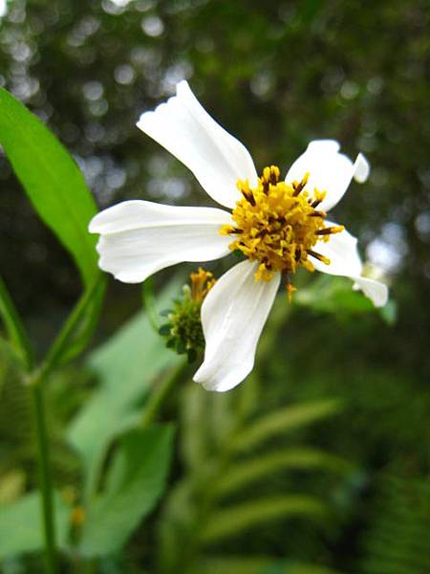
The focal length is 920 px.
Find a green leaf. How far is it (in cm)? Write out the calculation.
Location: (119, 386)
Opposite edges: (85, 489), (179, 276)
Span in the image = √((179 − 85)² + (489 − 276)²) = 233 px
Actual span ≈ 3.8 cm
Distance = focal length × actual span / span in the image = 920 × 3.8 / 233 = 15.0 cm
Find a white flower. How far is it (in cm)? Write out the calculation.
Location: (245, 228)
Opposite edges: (139, 124), (379, 305)
Span in the image = √((379 − 139)² + (305 − 124)²) = 301 px
Actual span ≈ 3.3 cm
Distance = focal length × actual span / span in the image = 920 × 3.3 / 301 = 10.1 cm
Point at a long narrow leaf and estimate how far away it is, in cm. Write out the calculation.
Location: (277, 465)
Opposite edges: (217, 483), (347, 462)
Span in the image = √((347 − 217)² + (483 − 462)²) = 132 px
Actual span ≈ 3.5 cm
Distance = focal length × actual span / span in the image = 920 × 3.5 / 132 = 24.4 cm
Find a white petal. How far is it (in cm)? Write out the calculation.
Location: (157, 237)
Opposite edges: (97, 243), (230, 223)
Span in the image = √((230 − 97)² + (243 − 223)²) = 134 px
Actual span ≈ 1.4 cm
Distance = focal length × actual span / span in the image = 920 × 1.4 / 134 = 9.6 cm
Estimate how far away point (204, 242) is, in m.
0.100
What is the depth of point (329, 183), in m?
0.108
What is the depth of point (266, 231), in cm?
10.3
